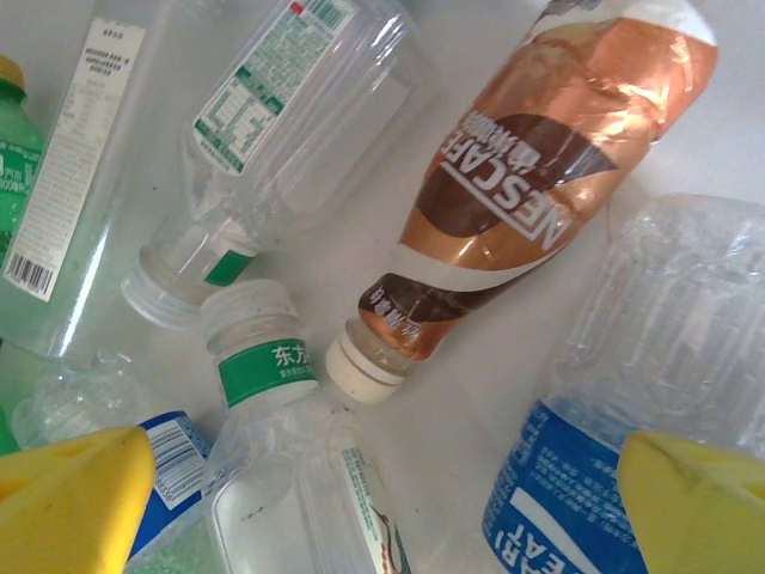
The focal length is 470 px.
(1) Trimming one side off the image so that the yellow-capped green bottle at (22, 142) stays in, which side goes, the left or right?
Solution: Right
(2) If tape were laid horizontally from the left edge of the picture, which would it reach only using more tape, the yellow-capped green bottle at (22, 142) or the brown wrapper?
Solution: The brown wrapper
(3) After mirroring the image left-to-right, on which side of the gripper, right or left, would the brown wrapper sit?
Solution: Left
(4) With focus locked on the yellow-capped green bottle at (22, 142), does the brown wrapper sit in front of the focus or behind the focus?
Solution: In front of the focus
